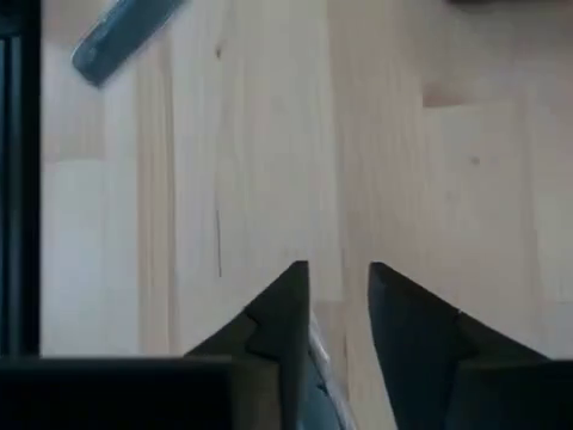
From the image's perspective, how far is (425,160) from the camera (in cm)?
19.2

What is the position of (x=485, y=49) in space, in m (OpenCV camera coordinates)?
(0.100, -0.083, 0.188)

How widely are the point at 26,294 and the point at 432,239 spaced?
0.24 metres

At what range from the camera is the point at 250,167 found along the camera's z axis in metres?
0.21

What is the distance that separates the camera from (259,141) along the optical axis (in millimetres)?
213

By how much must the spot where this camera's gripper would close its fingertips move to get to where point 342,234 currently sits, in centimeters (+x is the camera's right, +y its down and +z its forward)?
(1.3, -0.8, 9.1)

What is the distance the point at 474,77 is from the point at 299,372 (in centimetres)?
17.5

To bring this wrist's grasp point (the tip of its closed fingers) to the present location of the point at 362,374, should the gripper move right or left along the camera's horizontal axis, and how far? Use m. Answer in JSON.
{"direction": "right", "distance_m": 0.022}

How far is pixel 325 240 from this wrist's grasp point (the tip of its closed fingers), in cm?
9.3

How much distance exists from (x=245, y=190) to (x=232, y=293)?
0.184ft

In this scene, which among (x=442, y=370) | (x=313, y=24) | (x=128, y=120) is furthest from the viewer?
(x=128, y=120)

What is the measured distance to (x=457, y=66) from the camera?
191 mm

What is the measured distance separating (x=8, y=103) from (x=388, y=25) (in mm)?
239

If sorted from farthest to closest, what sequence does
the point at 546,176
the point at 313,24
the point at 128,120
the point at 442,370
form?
the point at 128,120
the point at 313,24
the point at 546,176
the point at 442,370

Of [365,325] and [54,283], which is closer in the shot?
[365,325]

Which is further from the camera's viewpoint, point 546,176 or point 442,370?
point 546,176

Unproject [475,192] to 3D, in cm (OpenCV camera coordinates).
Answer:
(9.3, -1.1, 18.5)

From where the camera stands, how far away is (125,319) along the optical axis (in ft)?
0.74

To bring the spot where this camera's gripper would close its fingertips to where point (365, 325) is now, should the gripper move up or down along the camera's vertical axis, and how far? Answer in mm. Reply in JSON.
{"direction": "down", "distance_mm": 38}

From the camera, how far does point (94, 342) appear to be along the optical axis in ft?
0.75

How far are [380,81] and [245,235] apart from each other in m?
0.11

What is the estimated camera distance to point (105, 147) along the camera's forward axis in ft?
0.78

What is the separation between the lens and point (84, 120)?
242 mm

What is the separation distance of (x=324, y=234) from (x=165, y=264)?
92 millimetres

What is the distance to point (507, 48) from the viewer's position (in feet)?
0.61

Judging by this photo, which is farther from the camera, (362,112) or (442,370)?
(362,112)

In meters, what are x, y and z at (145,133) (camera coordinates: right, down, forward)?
(-0.083, -0.048, 0.231)
